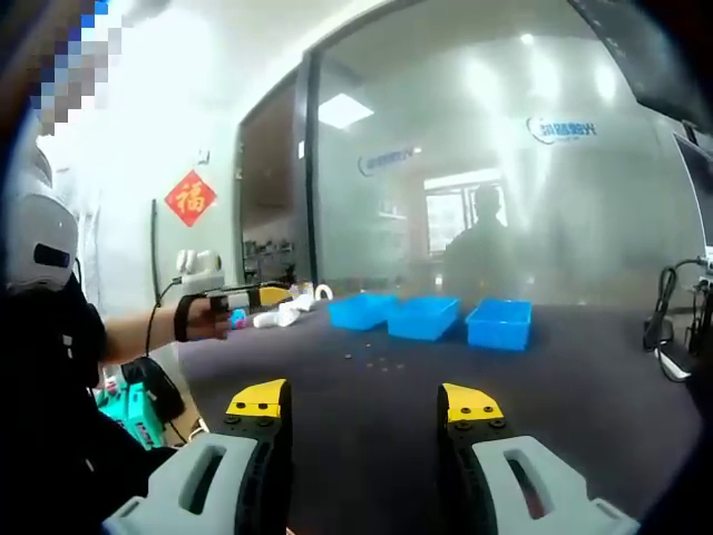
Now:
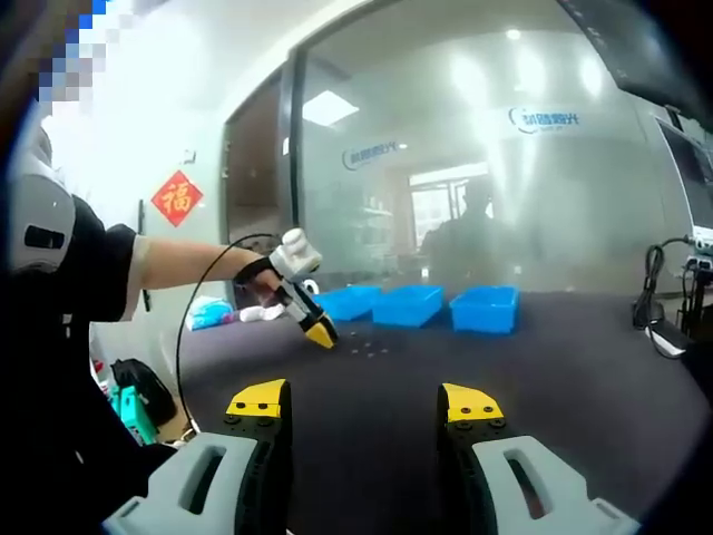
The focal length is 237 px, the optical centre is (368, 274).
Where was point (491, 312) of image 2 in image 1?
[506, 329]
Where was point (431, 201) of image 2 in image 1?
[445, 205]
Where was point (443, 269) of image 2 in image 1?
[457, 279]
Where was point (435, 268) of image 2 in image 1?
[449, 278]
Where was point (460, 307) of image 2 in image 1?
[476, 323]
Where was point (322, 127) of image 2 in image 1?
[337, 130]
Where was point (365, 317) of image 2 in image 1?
[380, 328]
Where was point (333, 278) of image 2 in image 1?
[347, 283]
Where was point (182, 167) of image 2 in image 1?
[195, 167]
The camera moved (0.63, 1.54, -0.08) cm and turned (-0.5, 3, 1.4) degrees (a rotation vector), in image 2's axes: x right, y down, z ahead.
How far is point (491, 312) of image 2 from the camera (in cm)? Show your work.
Match in image 1: (506, 329)
Lens distortion: too large to triangulate
Depth ≈ 35.0 cm
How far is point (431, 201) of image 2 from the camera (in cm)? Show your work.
Match in image 1: (445, 205)
Lens distortion: small
Without the rotation = (445, 205) rotated by (0.5, -3, -1.4) degrees = (430, 202)
Disparity in x = 430 - 431 = -1 px, too small to triangulate
Depth ≈ 70.1 cm
